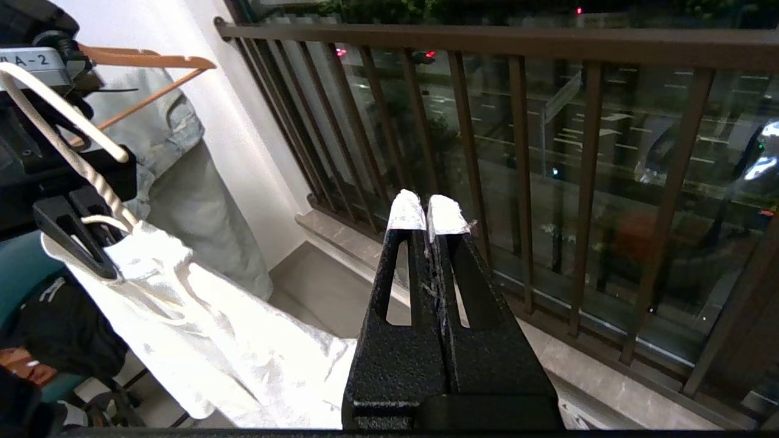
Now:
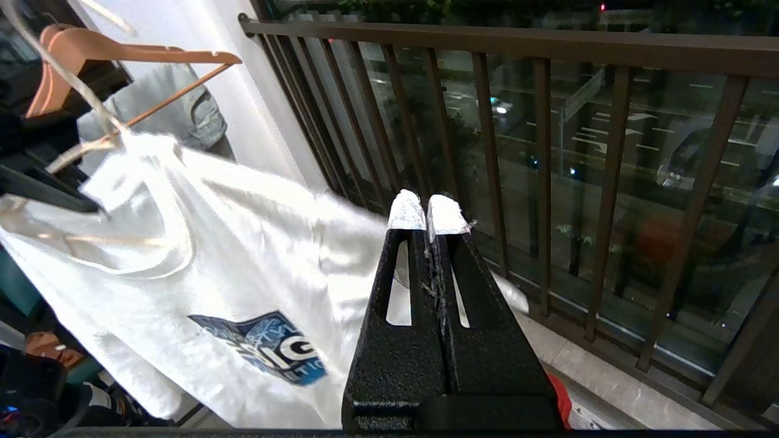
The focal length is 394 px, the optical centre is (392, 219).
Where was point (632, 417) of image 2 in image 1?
[617, 410]
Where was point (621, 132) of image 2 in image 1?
[595, 131]
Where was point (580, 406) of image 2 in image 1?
[566, 401]
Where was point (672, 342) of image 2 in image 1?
[653, 335]
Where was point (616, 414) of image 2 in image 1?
[602, 408]
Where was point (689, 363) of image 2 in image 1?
[670, 355]
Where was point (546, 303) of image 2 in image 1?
[530, 301]
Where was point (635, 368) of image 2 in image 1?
[618, 362]
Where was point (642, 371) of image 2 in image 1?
[626, 365]
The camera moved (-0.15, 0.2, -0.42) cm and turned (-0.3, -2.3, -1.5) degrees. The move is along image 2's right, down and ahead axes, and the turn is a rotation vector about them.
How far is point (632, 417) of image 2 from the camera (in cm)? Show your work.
In image 1: (617, 410)
Lens distortion: small
With the camera's turn undone = (617, 410) rotated by (0.3, 2.3, 1.5) degrees = (633, 418)
Shift in x = 633 - 632 = 1 px, too small to triangulate
Depth ≈ 86.6 cm
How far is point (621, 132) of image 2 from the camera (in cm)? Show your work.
In image 1: (595, 131)
Lens distortion: small
With the camera's turn undone = (595, 131) rotated by (0.3, 2.3, 1.5) degrees = (618, 133)
Shift in x = 618 - 621 = -3 px, too small to triangulate
Depth ≈ 61.4 cm
